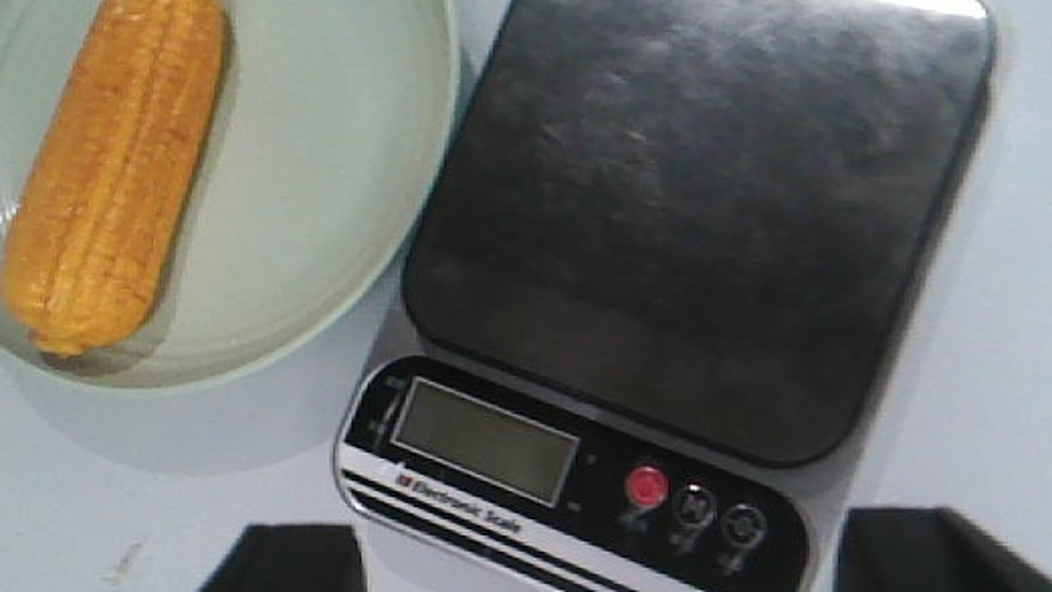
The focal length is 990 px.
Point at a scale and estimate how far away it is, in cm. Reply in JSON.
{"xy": [705, 164], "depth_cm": 28.1}
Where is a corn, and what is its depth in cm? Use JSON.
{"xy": [93, 225], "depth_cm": 30.9}
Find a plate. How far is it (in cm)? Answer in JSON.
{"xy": [336, 97], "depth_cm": 34.1}
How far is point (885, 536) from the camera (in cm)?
11.0
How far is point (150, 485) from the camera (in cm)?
34.0
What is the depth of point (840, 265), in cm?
27.0
